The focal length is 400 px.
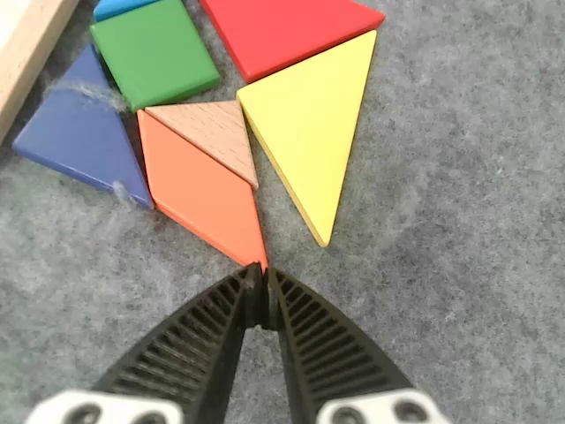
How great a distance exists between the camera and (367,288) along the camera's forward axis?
0.152 m

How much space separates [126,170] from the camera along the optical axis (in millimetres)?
134

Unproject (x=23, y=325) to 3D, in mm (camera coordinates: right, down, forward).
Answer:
(-81, 38, 128)

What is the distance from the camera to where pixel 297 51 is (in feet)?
0.533

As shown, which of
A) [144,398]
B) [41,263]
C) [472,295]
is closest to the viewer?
[144,398]

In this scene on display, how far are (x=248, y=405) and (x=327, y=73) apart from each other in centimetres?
12.8

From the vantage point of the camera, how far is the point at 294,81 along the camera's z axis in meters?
0.159

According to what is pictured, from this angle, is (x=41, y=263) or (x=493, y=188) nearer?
(x=41, y=263)

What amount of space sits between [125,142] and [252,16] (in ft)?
0.239

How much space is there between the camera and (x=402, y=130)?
0.167 m

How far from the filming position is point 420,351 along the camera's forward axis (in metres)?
0.151

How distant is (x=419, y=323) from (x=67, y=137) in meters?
0.142

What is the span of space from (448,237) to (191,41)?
0.124 metres

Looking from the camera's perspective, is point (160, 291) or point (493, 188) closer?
point (160, 291)

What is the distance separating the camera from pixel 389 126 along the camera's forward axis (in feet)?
0.544

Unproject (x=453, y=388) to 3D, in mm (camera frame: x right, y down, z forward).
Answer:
(66, 68, 151)

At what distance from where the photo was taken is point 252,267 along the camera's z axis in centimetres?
12.2

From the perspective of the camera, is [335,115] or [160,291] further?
[335,115]

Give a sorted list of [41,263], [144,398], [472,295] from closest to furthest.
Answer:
[144,398] → [41,263] → [472,295]

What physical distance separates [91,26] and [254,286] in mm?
107

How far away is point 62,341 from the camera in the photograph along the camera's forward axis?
13.0 centimetres

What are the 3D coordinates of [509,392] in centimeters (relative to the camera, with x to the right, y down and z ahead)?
(8.9, 7.2, 15.5)

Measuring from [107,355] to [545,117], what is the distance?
203mm
